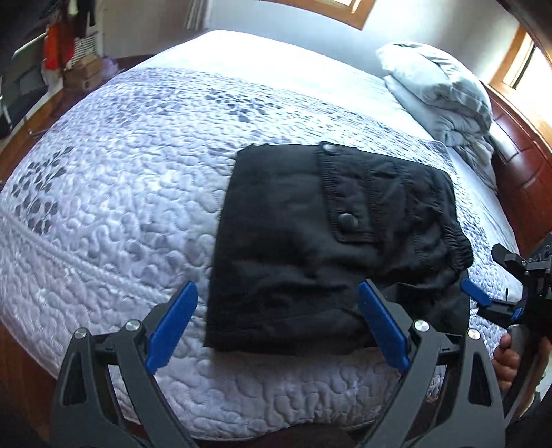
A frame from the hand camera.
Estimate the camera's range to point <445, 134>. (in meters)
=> I'd say 0.728 m.
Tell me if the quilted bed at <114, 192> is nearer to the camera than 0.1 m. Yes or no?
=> No.
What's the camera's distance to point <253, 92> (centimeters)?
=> It's 48.7 cm away.
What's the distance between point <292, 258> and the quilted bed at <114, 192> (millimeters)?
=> They're about 244 mm apart.
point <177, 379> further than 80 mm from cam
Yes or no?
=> Yes.
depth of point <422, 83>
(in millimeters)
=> I'd estimate 688 mm.
